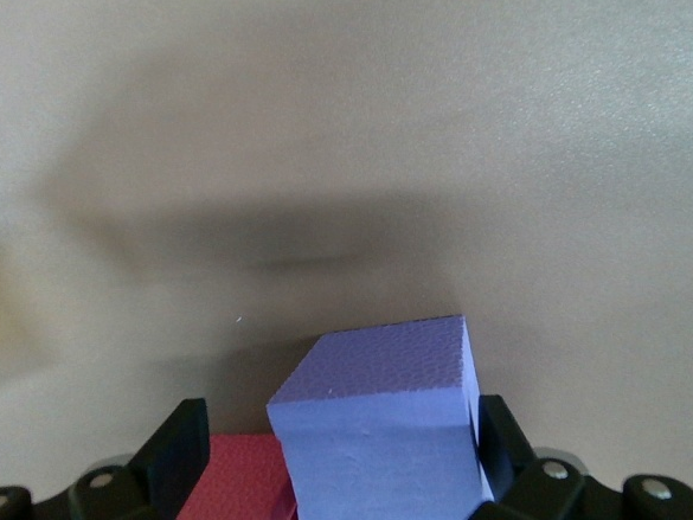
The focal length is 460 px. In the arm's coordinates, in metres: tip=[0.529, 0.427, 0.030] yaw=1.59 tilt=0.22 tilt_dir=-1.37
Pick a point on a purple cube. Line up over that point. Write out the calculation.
Purple cube: pixel (383, 425)
Going straight down, the gripper lands at: (343, 404)
Offset right in the image ≈ 0.019 m
Offset up in the image ≈ 0.011 m, ignoring height (the point only appears below the landing spot because of the viewpoint)
Image right, in the arm's axes = (cos(yaw), sin(yaw)) = (cos(1.59), sin(1.59)) = (-0.019, 1.000)
Image up, in the arm's axes = (-sin(yaw), cos(yaw)) = (-1.000, -0.019)
Move = offset right × image right + offset up × image up = 0.019 × (-0.019, 1.000) + 0.011 × (-1.000, -0.019) = (-0.011, 0.019) m
New position = tip + move = (0.529, 0.427) + (-0.011, 0.019) = (0.518, 0.446) m
Length of the move = √((-0.011)² + 0.019²) = 0.022 m
Lined up to begin with (within 0.02 m)? 0.022 ≥ 0.02, so no
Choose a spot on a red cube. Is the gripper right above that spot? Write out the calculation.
Red cube: pixel (235, 479)
Going straight down, the gripper lands at: (343, 404)
Offset right in the image ≈ -0.045 m
Offset up in the image ≈ -0.036 m
Image right, in the arm's axes = (cos(yaw), sin(yaw)) = (cos(1.59), sin(1.59)) = (-0.019, 1.000)
Image up, in the arm's axes = (-sin(yaw), cos(yaw)) = (-1.000, -0.019)
Move = offset right × image right + offset up × image up = -0.045 × (-0.019, 1.000) + (-0.036) × (-1.000, -0.019) = (0.037, -0.044) m
New position = tip + move = (0.529, 0.427) + (0.037, -0.044) = (0.566, 0.383) m
Length of the move = √(0.037² + (-0.044)²) = 0.057 m
Lined up (within 0.02 m)? 0.057 ≥ 0.02, so no
